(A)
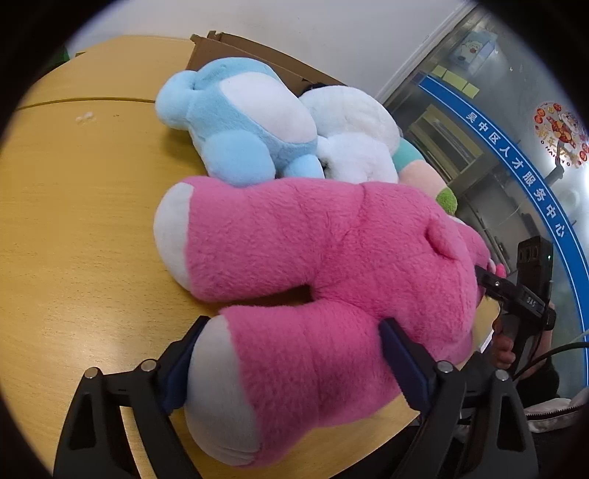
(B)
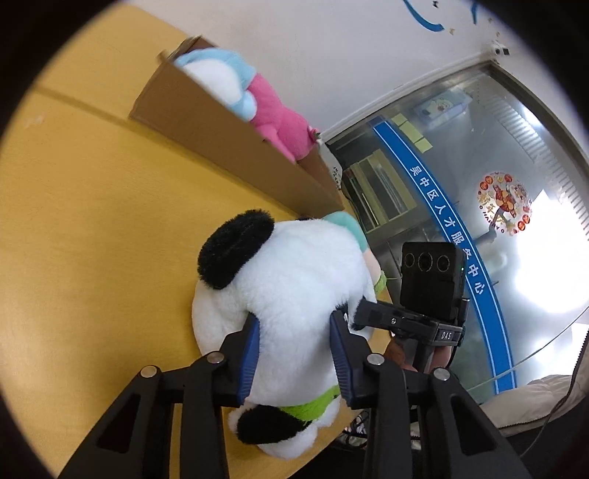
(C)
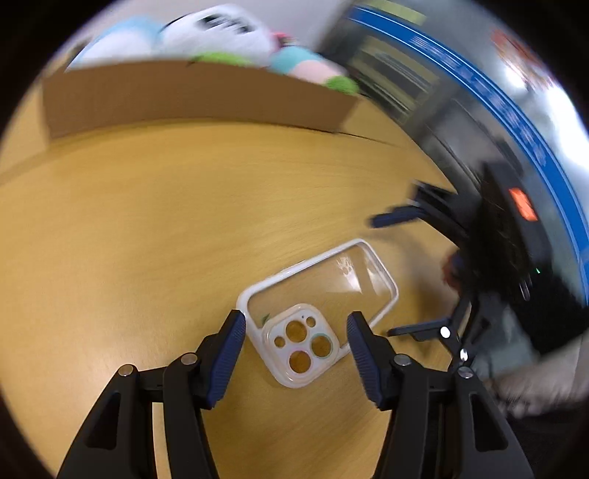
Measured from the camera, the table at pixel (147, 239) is 138 mm away.
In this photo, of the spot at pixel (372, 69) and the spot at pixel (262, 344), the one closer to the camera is the spot at pixel (262, 344).
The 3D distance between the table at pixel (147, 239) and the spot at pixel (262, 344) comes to 108 mm.
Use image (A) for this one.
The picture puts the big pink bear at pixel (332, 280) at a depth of 121 mm.
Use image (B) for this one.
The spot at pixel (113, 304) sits 132 mm from the camera.
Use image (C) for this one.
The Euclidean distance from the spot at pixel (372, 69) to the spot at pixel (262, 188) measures 1122 mm.
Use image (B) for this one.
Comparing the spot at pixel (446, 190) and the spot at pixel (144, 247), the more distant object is the spot at pixel (446, 190).
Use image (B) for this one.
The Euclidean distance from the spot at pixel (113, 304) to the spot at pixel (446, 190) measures 1149 mm.
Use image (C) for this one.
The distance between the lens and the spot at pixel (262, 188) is 196 mm.
